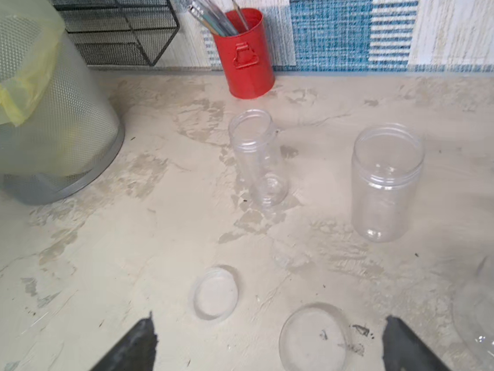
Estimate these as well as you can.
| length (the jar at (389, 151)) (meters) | 0.127 |
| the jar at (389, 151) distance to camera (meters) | 0.274 |
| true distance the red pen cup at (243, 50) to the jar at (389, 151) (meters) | 0.310 |
